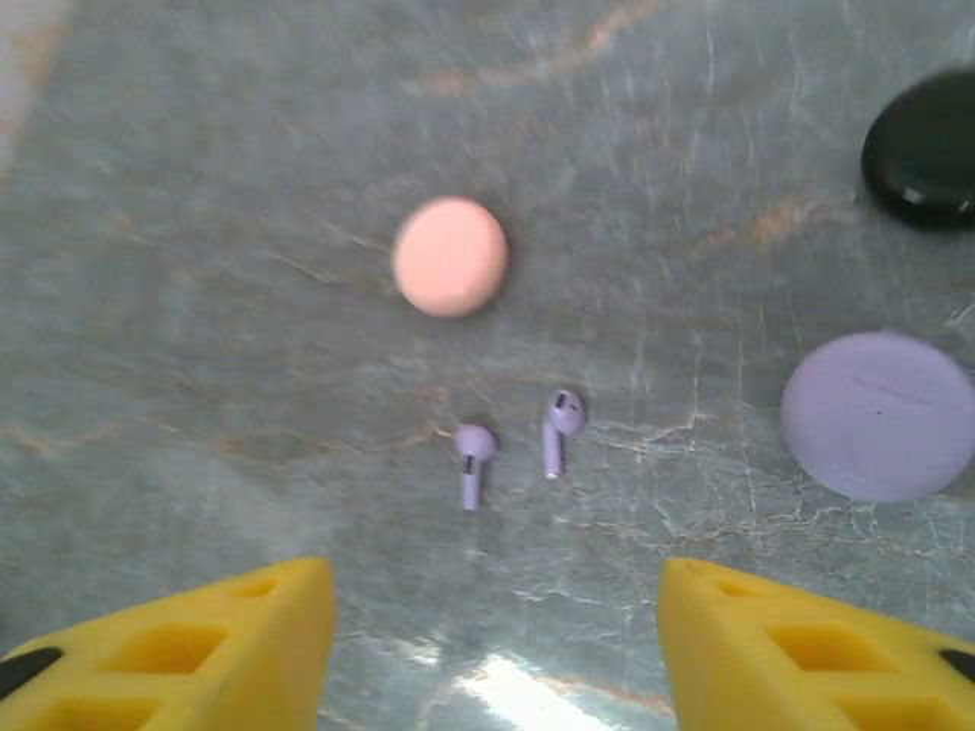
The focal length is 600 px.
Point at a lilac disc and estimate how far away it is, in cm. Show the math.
Location: (878, 416)
Edge pixels: (877, 332), (877, 503)
Apparent span = 503 − 332 = 171 px
Real span ≈ 4.9 cm
Depth = focal length × real span / apparent span = 600 × 4.9 / 171 = 17.2 cm
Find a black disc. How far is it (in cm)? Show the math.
Location: (922, 150)
Edge pixels: (917, 84), (917, 226)
Apparent span = 226 − 84 = 142 px
Real span ≈ 4.3 cm
Depth = focal length × real span / apparent span = 600 × 4.3 / 142 = 18.2 cm
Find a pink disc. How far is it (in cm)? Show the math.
Location: (450, 256)
Edge pixels: (407, 299), (491, 215)
Apparent span = √((491 − 407)² + (299 − 215)²) = 119 px
Real span ≈ 4.9 cm
Depth = focal length × real span / apparent span = 600 × 4.9 / 119 = 24.7 cm
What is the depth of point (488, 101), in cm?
26.9
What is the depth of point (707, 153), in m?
0.22
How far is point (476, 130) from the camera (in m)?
0.27
